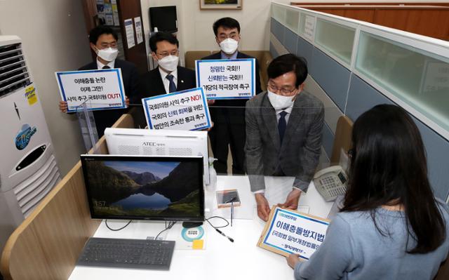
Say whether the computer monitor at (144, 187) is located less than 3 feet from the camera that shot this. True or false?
False
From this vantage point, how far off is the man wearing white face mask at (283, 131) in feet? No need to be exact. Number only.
7
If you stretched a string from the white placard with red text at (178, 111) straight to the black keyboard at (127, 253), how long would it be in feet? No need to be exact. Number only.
3
